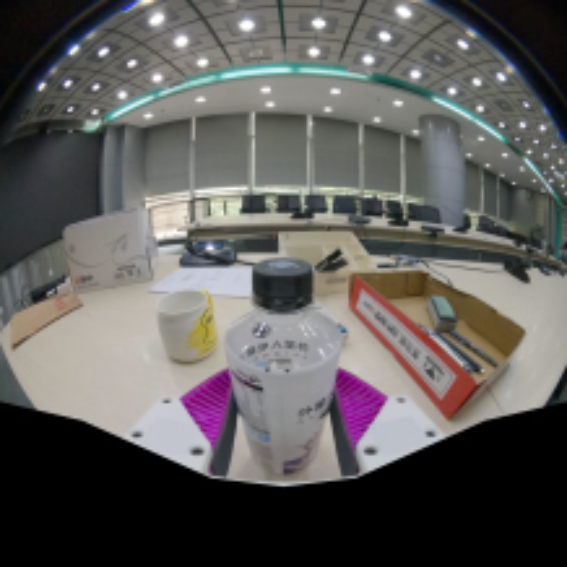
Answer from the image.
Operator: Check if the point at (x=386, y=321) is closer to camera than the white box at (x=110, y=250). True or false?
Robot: true
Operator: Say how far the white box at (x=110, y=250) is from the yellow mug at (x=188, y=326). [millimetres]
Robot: Approximately 478 mm.
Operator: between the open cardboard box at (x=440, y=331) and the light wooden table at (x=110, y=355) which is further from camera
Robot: The open cardboard box is the more distant one.
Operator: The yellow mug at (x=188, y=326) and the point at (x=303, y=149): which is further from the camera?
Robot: That would be the point at (x=303, y=149).
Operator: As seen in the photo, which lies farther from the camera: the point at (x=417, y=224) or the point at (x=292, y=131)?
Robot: The point at (x=292, y=131) is the farther one.
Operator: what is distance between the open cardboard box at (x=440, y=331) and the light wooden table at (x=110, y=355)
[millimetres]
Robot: Looks like 599 mm.
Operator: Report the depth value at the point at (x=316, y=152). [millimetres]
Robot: Somewhere near 4661 mm.
